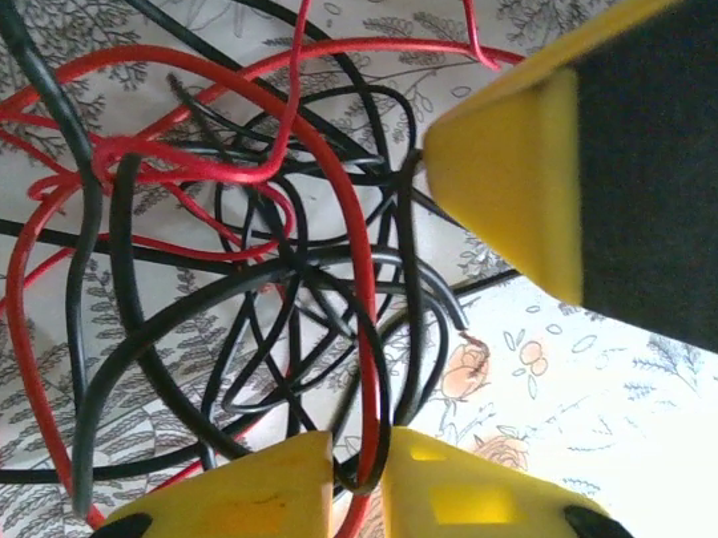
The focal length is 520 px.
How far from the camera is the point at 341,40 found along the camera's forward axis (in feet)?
0.450

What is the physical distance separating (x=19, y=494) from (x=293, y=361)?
2.89 inches

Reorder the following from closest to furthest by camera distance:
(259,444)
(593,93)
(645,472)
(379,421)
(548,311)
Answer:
(593,93)
(379,421)
(259,444)
(548,311)
(645,472)

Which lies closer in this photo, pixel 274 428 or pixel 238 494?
pixel 238 494

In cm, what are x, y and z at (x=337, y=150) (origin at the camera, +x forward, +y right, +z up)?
(14.1, -0.6, 3.2)

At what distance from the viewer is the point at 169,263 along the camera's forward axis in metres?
0.128

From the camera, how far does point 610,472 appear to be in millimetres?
195

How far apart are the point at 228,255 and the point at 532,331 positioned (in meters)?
0.104

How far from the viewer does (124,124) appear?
12.3 cm

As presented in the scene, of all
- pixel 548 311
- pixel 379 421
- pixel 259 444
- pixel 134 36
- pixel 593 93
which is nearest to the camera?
pixel 593 93

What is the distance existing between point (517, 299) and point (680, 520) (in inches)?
5.03

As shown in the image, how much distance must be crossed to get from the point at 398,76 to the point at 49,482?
0.457 feet

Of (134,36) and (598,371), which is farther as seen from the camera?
(598,371)

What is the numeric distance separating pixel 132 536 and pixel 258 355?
0.079 meters

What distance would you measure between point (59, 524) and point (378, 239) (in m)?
0.110

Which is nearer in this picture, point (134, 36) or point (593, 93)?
point (593, 93)

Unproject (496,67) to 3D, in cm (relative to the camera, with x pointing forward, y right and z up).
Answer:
(15.6, 4.1, 6.1)

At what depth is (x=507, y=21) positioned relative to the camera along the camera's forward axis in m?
0.158

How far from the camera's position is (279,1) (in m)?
0.133

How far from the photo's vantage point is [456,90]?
154 millimetres

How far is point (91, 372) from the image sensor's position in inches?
4.96

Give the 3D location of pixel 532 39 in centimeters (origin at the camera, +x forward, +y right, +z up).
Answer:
(16.2, 5.4, 7.2)

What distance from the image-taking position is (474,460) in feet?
0.255
